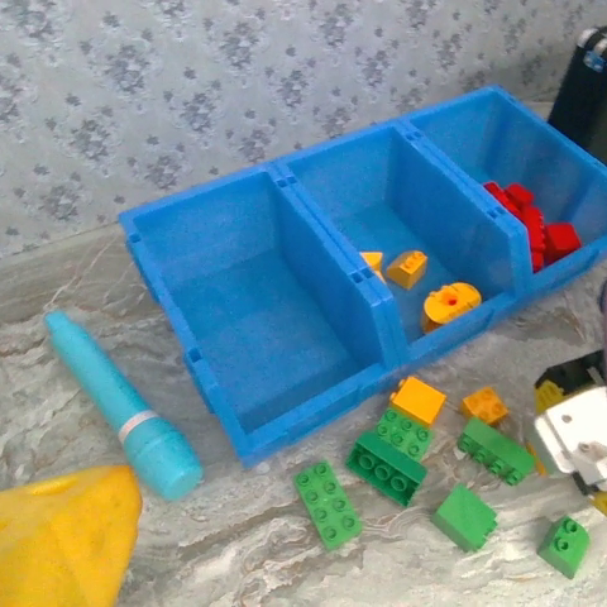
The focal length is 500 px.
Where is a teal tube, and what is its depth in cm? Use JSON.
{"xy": [162, 458], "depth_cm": 38.6}
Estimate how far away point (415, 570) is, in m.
0.392
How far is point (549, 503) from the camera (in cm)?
42.8
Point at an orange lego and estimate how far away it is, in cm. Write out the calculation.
Position in the image: (417, 401)
Opposite edges: (399, 389), (438, 412)
Apparent size = sqrt((438 - 399)**2 + (412 - 389)**2) = 45 px
True size ~ 4.0 cm
Distance from the camera = focal length * true size / apparent size = 500 * 4.0 / 45 = 44.4 cm
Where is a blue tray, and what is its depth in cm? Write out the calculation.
Position in the image: (291, 331)
Opposite edges: (333, 140), (446, 352)
Apparent size = sqrt((446 - 333)**2 + (352 - 140)**2) = 240 px
True size ~ 25.0 cm
Distance from the camera = focal length * true size / apparent size = 500 * 25.0 / 240 = 52.1 cm
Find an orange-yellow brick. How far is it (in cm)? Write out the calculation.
Position in the image: (482, 405)
Opposite edges: (468, 417), (499, 398)
Apparent size = sqrt((499 - 468)**2 + (417 - 398)**2) = 36 px
True size ~ 3.5 cm
Distance from the camera = focal length * true size / apparent size = 500 * 3.5 / 36 = 48.6 cm
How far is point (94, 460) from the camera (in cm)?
42.4
